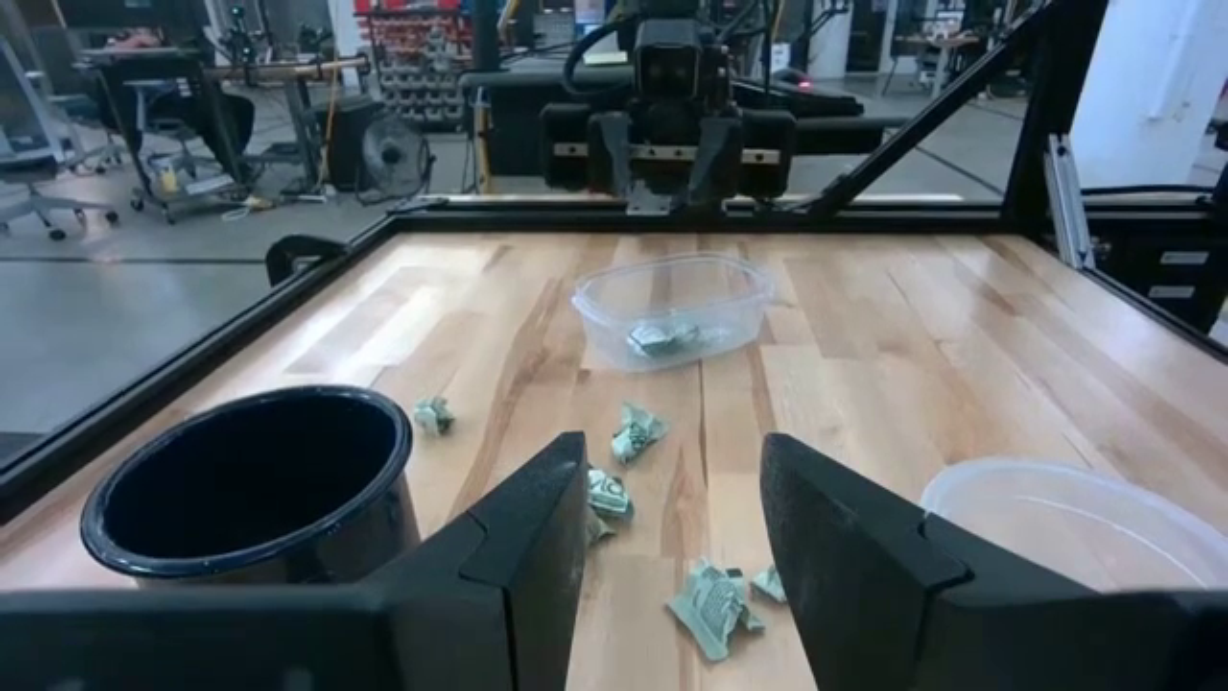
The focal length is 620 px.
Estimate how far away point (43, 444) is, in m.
0.38
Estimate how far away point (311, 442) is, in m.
0.28
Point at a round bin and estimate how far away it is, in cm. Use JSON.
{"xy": [258, 498], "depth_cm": 27.0}
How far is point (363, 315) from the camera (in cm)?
57.3
